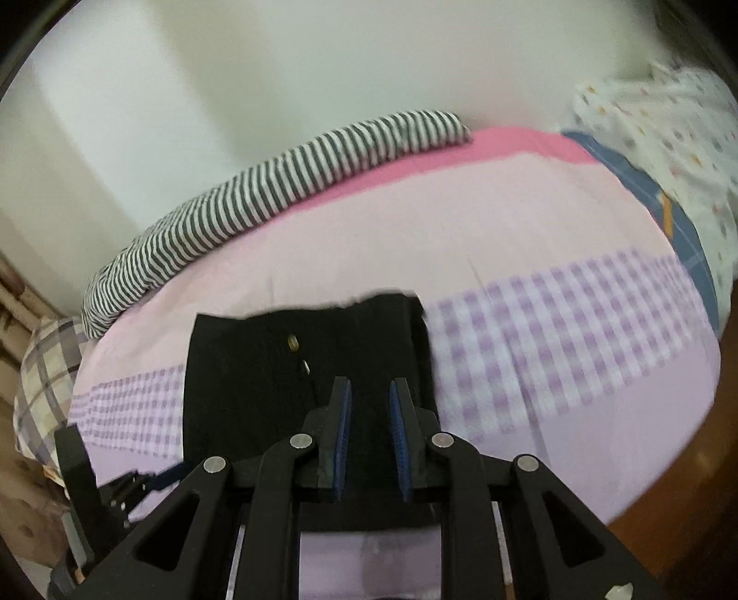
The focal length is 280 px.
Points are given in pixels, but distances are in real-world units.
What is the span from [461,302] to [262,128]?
1.639 feet

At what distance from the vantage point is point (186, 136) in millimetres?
410

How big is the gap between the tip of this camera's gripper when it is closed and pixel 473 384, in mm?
123

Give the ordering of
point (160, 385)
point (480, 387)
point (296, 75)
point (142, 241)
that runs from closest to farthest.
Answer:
point (480, 387)
point (160, 385)
point (296, 75)
point (142, 241)

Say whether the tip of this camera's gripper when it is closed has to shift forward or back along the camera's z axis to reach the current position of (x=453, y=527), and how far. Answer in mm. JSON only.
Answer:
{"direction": "back", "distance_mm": 83}

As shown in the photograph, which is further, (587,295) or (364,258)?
(364,258)

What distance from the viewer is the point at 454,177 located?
37.4cm

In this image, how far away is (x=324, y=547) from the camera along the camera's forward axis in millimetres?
170

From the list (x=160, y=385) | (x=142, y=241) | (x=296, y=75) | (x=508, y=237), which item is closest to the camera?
(x=508, y=237)

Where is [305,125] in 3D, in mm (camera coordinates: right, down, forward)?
(-122, -371, 464)

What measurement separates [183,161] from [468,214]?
1.879ft

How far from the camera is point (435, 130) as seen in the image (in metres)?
0.40

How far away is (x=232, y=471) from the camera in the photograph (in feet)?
0.22

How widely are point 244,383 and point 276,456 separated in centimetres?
19.0

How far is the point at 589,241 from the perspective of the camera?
9.72 inches

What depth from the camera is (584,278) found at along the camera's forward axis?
0.23 meters

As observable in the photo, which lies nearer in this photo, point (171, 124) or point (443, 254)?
point (443, 254)

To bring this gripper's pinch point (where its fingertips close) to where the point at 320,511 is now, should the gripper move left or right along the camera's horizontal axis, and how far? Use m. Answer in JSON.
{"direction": "left", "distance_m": 0.037}

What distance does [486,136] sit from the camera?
42.0cm

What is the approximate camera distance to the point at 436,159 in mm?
414

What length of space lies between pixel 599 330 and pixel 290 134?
0.59m

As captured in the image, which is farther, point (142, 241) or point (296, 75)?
point (142, 241)

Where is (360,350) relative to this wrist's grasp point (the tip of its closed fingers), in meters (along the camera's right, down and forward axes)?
(-0.006, -0.009, 0.082)

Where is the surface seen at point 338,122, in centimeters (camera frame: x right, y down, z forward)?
(-5.7, -37.9, 47.0)

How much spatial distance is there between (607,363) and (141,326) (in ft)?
2.29

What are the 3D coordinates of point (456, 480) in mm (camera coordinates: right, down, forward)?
(23, 42, 60)

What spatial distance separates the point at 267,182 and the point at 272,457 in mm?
450
